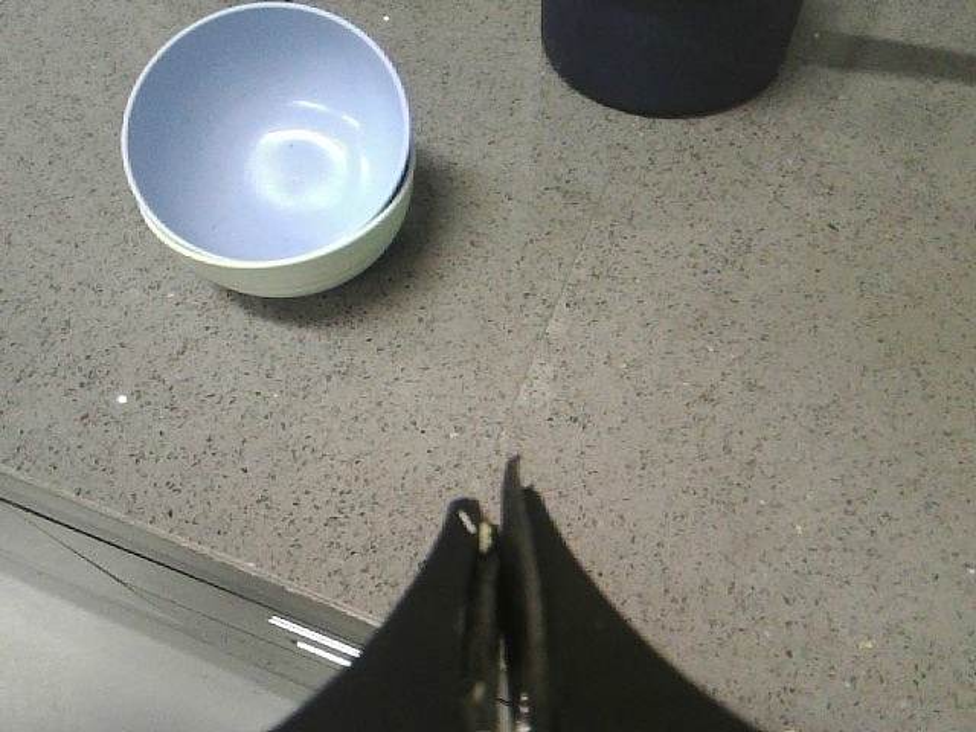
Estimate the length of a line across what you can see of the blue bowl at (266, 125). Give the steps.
Physical size ~ 13.2 cm
Edges: (122, 132), (409, 132)
Apparent size = 409 - 122 = 287 px
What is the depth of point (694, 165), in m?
0.43
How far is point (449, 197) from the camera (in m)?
0.43
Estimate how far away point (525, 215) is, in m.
0.42
